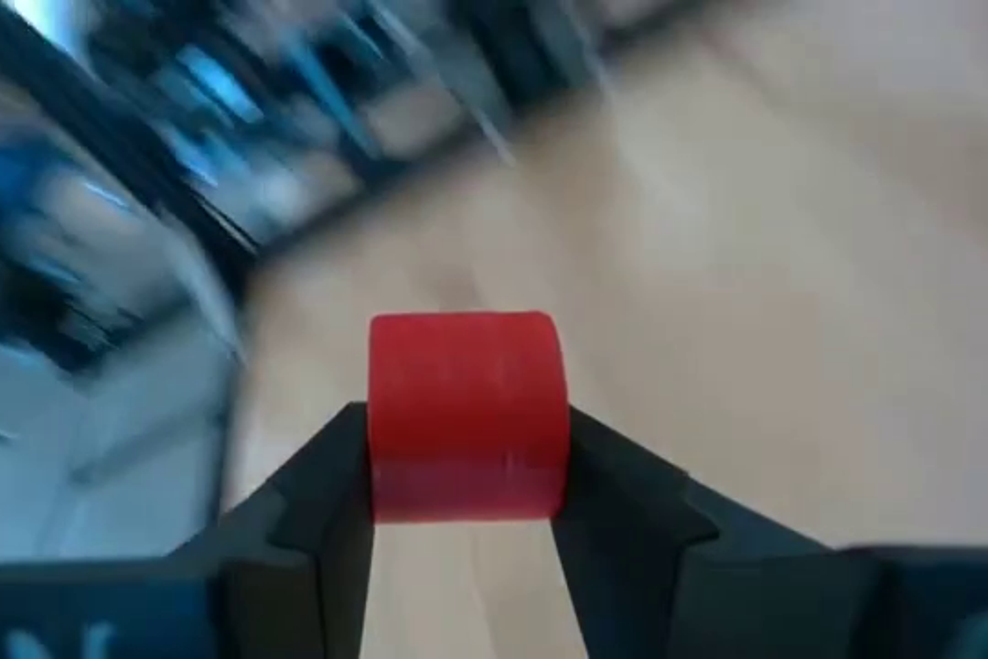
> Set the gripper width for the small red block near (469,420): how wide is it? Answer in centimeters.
3.0 cm
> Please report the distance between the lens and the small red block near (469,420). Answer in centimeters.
8.5 cm
